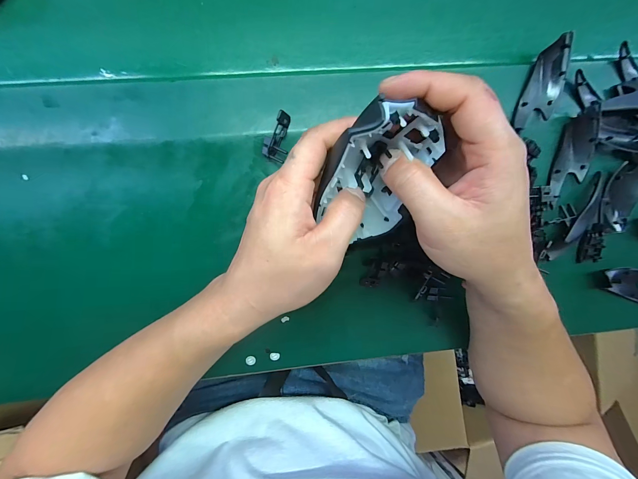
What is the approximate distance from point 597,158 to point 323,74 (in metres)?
0.306

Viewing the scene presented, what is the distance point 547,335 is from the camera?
0.217 m

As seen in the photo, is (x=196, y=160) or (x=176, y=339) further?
(x=196, y=160)

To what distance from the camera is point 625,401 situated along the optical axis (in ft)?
2.919

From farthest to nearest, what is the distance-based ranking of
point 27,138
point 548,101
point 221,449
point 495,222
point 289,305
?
point 221,449
point 548,101
point 27,138
point 289,305
point 495,222

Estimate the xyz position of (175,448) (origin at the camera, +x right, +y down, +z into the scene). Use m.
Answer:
(-0.160, 0.232, 0.309)

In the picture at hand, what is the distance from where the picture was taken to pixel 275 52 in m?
0.263

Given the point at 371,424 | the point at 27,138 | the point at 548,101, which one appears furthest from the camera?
the point at 371,424

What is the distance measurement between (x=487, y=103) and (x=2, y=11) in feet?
1.290

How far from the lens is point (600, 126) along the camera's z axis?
28.5 cm

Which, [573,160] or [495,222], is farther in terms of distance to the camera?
[573,160]

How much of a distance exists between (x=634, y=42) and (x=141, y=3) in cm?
48.3

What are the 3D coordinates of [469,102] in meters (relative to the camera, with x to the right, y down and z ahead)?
(0.083, -0.075, 0.152)

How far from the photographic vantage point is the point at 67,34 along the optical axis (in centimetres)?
24.9

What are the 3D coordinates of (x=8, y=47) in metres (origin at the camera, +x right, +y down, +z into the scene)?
(-0.272, -0.168, 0.243)

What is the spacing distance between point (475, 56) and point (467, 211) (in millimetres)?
205

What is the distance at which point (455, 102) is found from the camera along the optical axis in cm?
15.5

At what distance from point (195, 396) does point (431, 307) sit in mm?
347

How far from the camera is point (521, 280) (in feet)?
0.622

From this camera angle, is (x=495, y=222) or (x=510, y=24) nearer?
(x=495, y=222)

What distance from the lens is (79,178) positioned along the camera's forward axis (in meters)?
0.258

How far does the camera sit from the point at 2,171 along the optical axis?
249 mm

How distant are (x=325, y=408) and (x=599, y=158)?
414 mm
